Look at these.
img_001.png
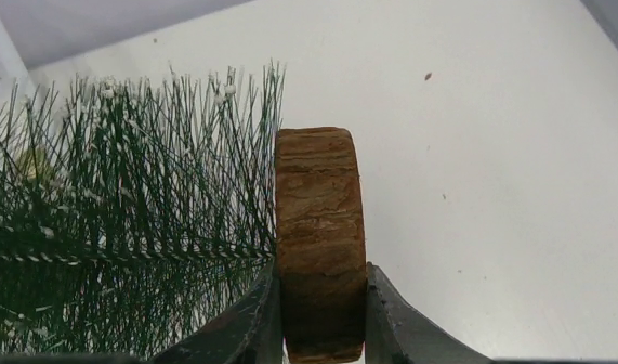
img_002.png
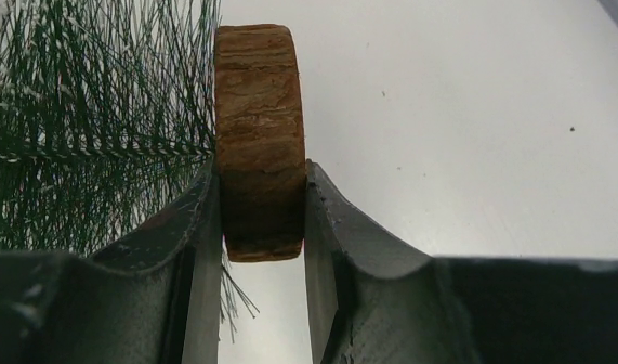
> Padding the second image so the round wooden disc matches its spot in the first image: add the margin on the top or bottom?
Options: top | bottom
top
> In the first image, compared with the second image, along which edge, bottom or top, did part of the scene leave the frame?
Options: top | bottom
bottom
